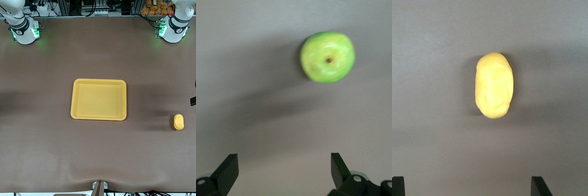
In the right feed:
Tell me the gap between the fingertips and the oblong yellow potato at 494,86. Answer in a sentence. I'd put it at 13.5cm.
